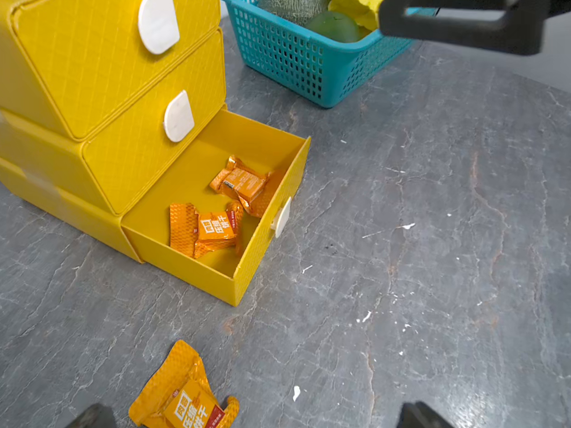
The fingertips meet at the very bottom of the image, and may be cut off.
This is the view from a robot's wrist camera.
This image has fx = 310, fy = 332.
approach-axis distance from fingertips to the drawer chest near (85,62) ... 14.7 centimetres
Tool tip up/down in camera frame to the drawer chest near (85,62) ... up
gripper lateral delta to the drawer chest near (85,62) ... left 10.2 centimetres
